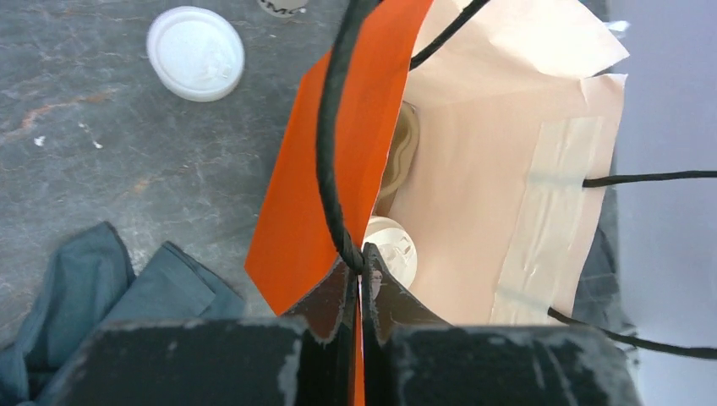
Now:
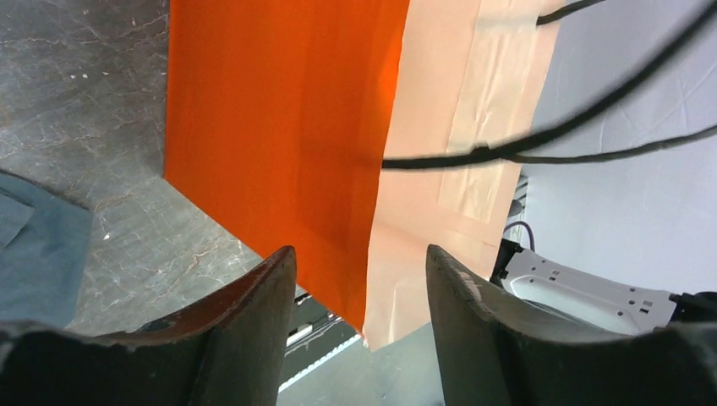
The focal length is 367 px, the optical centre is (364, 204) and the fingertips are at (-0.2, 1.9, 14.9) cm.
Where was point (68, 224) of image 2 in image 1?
[231, 309]
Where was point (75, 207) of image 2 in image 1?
[238, 298]
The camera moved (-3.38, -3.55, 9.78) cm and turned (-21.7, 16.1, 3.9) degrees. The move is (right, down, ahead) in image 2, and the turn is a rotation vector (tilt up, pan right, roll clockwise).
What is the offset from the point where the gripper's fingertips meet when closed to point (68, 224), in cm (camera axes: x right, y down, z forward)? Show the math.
In image 1: (231, 309)
Lens distortion: too large to triangulate
Estimated depth ≈ 28.5 cm
Right of the camera ≈ -23.3 cm
Down from the camera ≈ 1.6 cm
From the fingertips = (right, down, depth) − fingertips = (-23.3, 1.6, 28.5) − (-0.2, 1.9, 14.9) = (-23.1, -0.3, 13.6) cm
Would closing now pinch that exact spot? no
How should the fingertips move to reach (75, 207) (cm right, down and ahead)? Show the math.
In image 1: (238, 298)
Lens distortion: too large to triangulate
Estimated depth ≈ 28.4 cm
Right of the camera ≈ -22.7 cm
Down from the camera ≈ 0.3 cm
From the fingertips = (right, down, depth) − fingertips = (-22.7, 0.3, 28.4) − (-0.2, 1.9, 14.9) = (-22.5, -1.6, 13.5) cm
Would closing now pinch that exact spot? no
